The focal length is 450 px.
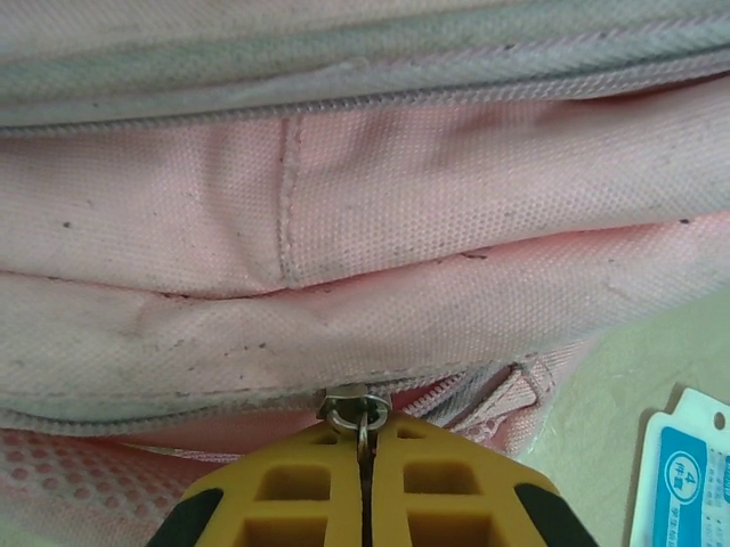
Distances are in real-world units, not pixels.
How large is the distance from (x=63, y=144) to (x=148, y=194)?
0.056ft

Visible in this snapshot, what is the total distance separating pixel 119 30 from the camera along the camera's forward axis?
6.5cm

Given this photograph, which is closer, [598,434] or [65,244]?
[65,244]

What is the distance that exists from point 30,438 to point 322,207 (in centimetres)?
8.0

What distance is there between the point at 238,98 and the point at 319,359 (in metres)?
0.047

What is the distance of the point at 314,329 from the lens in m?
0.081

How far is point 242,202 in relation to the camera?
77mm

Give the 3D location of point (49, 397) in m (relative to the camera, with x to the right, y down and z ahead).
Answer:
(-0.056, 0.023, 0.080)

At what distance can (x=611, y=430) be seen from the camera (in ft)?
0.601

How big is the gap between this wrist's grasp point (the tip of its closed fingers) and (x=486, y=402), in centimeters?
3.6

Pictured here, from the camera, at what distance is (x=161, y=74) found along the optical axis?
0.066 metres

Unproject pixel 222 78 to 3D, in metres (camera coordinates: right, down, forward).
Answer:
(-0.021, -0.029, 0.067)

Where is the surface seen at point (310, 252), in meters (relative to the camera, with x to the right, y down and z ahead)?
(-0.009, -0.003, 0.077)

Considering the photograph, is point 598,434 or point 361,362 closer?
point 361,362

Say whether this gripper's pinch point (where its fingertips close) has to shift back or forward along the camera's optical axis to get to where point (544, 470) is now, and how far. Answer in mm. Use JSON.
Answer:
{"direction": "forward", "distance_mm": 76}

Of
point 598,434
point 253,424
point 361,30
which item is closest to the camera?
point 361,30

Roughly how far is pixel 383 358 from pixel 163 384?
0.134ft

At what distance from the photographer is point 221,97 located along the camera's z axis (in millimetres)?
68

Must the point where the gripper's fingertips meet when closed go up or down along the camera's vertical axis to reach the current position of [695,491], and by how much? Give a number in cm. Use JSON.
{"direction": "down", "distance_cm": 6.0}

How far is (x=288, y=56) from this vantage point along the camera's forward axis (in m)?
0.066

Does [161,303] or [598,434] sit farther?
[598,434]

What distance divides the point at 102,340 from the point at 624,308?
0.311ft

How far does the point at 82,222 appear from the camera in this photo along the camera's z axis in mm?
76

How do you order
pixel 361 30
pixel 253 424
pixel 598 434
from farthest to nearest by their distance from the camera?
pixel 598 434 > pixel 253 424 > pixel 361 30

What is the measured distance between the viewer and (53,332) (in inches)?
3.10

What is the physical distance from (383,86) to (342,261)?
29 millimetres

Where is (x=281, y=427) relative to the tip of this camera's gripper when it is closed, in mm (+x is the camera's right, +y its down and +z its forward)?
(-20, 4, 13)
